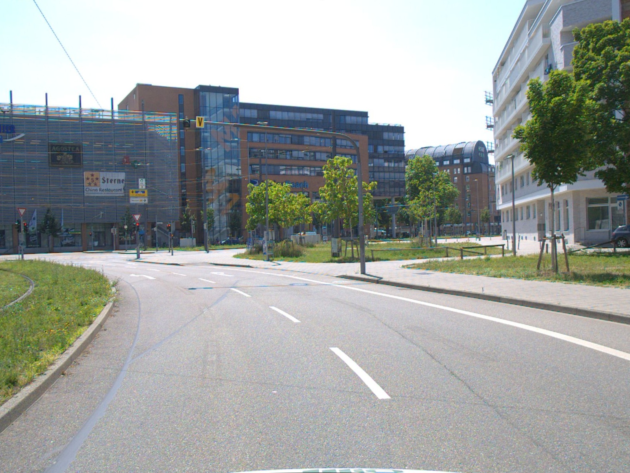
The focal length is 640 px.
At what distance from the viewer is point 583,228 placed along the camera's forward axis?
46508 millimetres

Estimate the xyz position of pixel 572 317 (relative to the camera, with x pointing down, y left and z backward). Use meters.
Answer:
(1.45, -4.86, -11.97)

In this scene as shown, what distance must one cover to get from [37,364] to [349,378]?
12.2 ft

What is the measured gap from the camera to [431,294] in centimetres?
1808

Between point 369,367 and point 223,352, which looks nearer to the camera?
point 369,367

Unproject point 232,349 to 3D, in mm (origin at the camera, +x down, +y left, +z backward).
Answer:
(1548, 1176, -9142)

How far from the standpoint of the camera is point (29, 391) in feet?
20.1

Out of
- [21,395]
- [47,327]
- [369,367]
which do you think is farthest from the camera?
[47,327]

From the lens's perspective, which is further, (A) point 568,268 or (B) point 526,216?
(B) point 526,216

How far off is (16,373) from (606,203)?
45699 millimetres

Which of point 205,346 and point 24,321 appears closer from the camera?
point 205,346

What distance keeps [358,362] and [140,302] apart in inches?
392

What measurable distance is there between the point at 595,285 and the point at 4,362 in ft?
44.6

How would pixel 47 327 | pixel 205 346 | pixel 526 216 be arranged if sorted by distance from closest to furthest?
pixel 205 346 → pixel 47 327 → pixel 526 216

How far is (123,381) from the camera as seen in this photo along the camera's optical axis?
716 centimetres

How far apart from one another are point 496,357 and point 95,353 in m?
5.46

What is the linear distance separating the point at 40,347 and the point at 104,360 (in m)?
0.97

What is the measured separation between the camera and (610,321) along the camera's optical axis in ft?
37.0

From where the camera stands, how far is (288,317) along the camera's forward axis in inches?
504

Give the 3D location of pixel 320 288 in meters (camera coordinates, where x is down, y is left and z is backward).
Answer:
(1.62, -0.19, -20.92)

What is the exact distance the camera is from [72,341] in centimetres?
895

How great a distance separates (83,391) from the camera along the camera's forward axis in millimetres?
6660

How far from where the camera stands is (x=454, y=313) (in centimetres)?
1298
